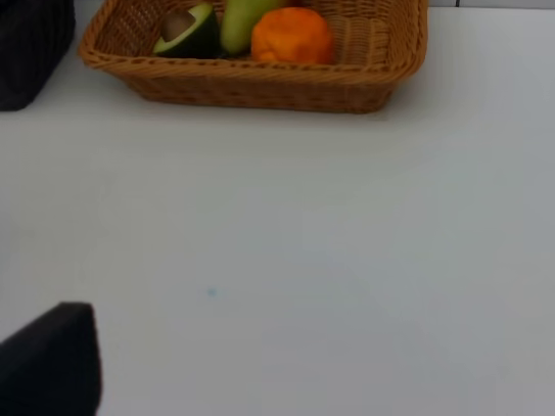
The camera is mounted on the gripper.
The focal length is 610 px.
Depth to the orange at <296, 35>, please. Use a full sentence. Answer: From where the picture was taken, the orange at <296, 35> is about 53.2 centimetres away.
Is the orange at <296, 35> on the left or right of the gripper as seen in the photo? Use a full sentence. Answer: To grasp the orange at <296, 35>, the jaws have to slide left.
